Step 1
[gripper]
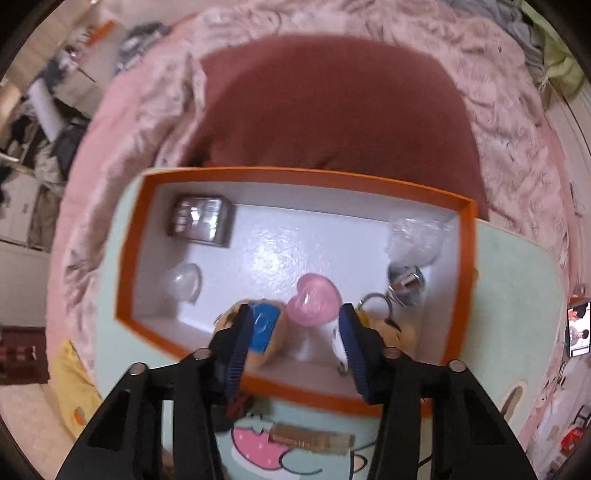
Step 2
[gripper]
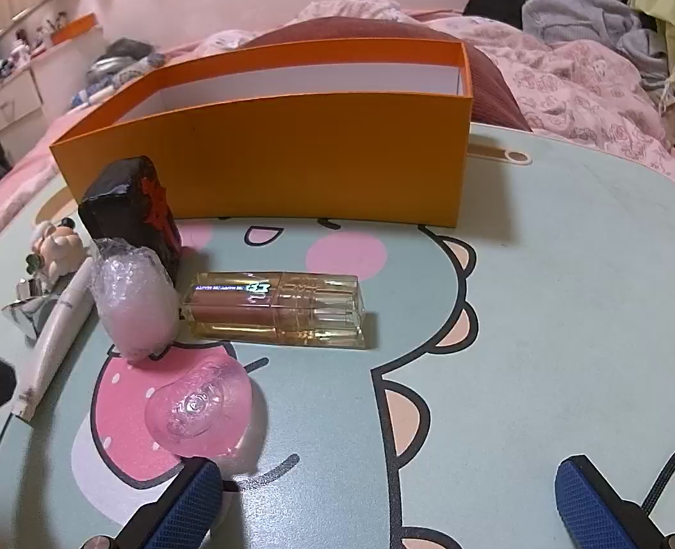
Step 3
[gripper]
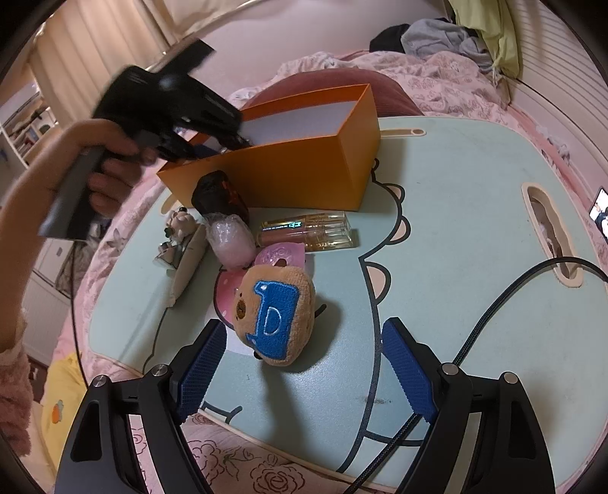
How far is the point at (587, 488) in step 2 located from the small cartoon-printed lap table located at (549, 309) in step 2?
8.4 centimetres
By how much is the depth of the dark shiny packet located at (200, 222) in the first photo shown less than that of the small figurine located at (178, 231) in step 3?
3.4 centimetres
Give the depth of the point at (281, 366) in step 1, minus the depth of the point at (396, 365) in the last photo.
6.0 centimetres
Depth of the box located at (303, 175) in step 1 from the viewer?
12.8 centimetres
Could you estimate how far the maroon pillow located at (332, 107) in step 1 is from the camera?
14.2 centimetres
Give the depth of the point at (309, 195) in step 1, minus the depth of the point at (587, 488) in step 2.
7.9 centimetres
